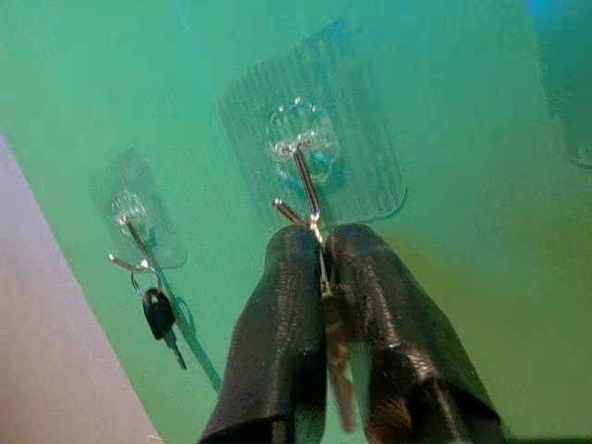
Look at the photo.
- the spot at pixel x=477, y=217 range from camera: 0.09 m
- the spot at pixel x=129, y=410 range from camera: 0.28 m
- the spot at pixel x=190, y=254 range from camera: 0.17 m
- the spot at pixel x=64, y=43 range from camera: 0.16 m
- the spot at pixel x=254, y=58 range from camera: 0.11 m
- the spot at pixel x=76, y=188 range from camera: 0.20 m
